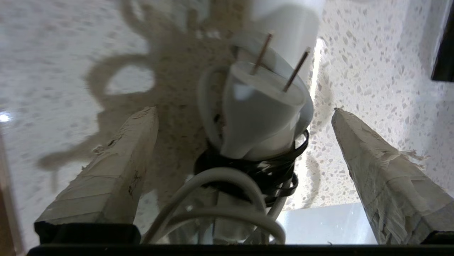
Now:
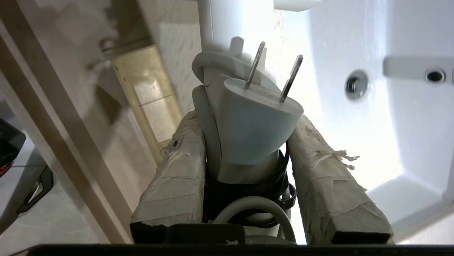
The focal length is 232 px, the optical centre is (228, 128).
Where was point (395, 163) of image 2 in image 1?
out of view
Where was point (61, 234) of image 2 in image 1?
out of view
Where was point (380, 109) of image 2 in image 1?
out of view
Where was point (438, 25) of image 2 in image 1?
out of view
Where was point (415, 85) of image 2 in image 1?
out of view
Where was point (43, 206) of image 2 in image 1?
out of view
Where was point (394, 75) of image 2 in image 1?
out of view
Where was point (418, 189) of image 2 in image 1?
out of view
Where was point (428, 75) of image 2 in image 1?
out of view
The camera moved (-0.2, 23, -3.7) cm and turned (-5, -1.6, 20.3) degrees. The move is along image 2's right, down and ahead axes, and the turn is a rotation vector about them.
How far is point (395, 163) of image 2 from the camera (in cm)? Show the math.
In image 1: out of view, so can't triangulate
Depth ≈ 53.8 cm
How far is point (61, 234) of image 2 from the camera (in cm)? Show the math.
In image 1: out of view, so can't triangulate
Depth ≈ 100.6 cm
